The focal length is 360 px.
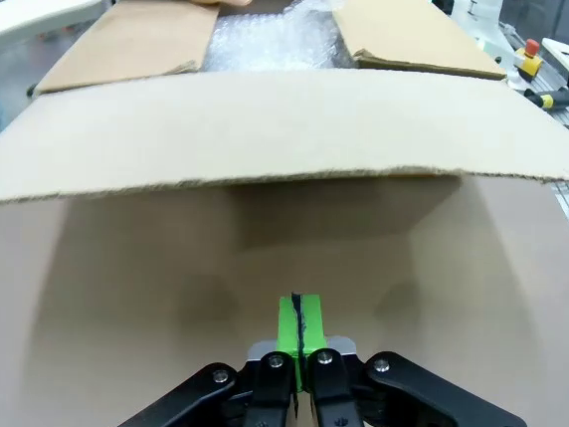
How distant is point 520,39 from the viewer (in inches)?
121.33

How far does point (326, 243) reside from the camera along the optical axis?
258 mm

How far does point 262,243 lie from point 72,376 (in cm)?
16.3

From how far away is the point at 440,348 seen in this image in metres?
0.21

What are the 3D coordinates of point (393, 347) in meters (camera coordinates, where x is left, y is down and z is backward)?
(-0.069, 0.084, -0.208)

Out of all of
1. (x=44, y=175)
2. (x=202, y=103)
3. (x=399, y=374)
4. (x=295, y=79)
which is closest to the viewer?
(x=399, y=374)

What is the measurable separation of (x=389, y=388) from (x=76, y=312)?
216 mm

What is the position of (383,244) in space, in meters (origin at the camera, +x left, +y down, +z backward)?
(-0.073, 0.023, -0.257)

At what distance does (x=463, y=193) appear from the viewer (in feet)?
0.95

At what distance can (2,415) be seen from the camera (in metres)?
0.16

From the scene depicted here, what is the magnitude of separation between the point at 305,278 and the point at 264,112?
125mm

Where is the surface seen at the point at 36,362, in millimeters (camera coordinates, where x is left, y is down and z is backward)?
(169, 102, -189)

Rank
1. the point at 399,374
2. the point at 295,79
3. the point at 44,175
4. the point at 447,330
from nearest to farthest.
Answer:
the point at 399,374 < the point at 44,175 < the point at 295,79 < the point at 447,330

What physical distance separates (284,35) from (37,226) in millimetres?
275

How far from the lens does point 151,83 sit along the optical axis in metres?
0.20

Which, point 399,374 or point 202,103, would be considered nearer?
point 399,374

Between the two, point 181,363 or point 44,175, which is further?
point 181,363

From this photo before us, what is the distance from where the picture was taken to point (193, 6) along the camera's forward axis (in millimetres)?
323

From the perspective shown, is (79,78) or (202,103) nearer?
(202,103)

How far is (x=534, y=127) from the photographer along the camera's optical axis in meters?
0.15

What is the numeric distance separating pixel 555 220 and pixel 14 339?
1.536ft

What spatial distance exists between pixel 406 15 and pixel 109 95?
0.27 m

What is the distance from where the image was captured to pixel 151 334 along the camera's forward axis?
21.0 centimetres
